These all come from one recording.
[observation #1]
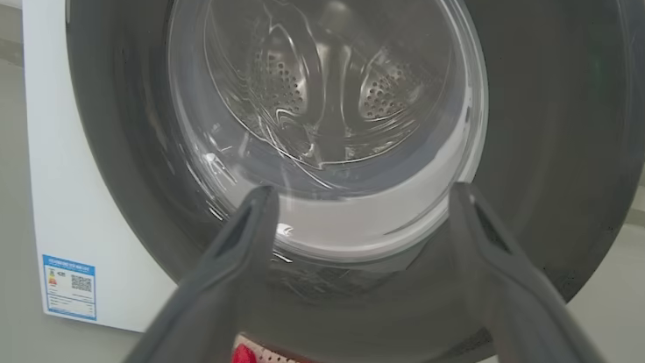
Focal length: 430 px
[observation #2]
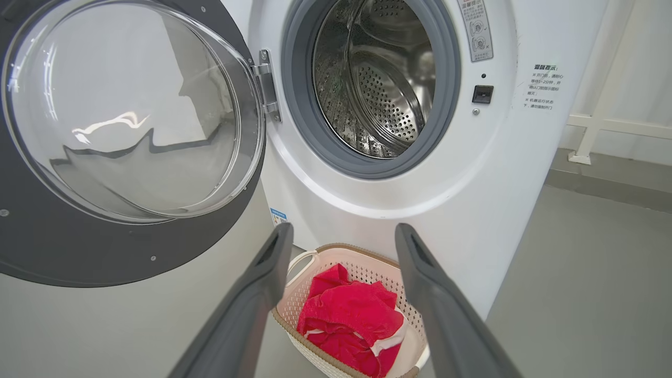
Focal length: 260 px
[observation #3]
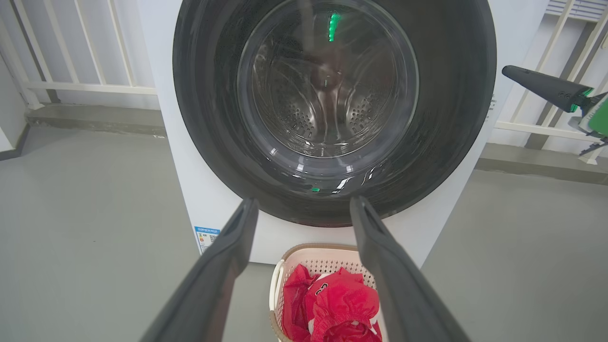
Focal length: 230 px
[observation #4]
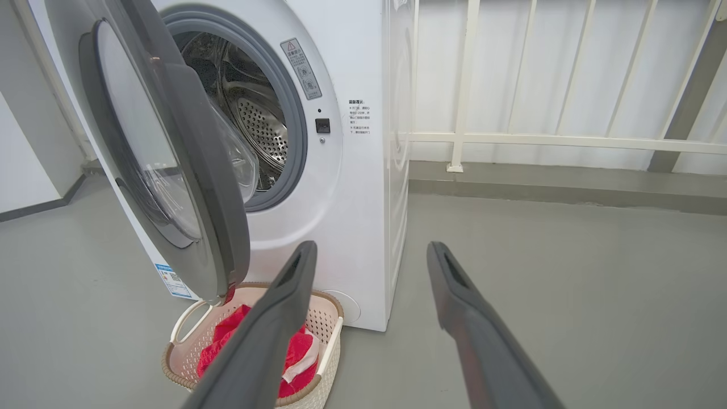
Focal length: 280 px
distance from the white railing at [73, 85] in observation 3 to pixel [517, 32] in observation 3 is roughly 184.6 cm
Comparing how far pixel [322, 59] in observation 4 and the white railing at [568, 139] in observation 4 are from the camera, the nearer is pixel [322, 59] in observation 4.
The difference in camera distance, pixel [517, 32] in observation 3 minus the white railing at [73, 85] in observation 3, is -92.1 cm.
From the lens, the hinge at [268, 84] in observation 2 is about 52.2 cm away.
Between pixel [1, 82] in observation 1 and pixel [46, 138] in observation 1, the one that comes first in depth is pixel [46, 138] in observation 1.
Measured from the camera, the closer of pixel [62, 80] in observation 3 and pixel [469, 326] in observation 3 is pixel [469, 326] in observation 3.
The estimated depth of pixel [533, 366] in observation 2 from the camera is 48.3 cm.
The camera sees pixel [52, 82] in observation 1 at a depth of 43.6 cm.
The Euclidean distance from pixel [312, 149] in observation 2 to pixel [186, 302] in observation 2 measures 53.4 cm.
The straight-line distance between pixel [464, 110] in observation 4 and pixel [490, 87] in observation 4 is 13.8 cm.
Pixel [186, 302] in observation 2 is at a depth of 69.4 cm.
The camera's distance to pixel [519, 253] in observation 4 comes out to 88.8 cm.
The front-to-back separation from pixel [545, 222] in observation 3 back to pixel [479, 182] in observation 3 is 19.1 cm.
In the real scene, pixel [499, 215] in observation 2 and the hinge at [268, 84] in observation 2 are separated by 48.3 cm, point to point.
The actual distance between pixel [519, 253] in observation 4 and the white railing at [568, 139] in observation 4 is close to 63.4 cm.
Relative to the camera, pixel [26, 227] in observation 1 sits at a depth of 73.5 cm.
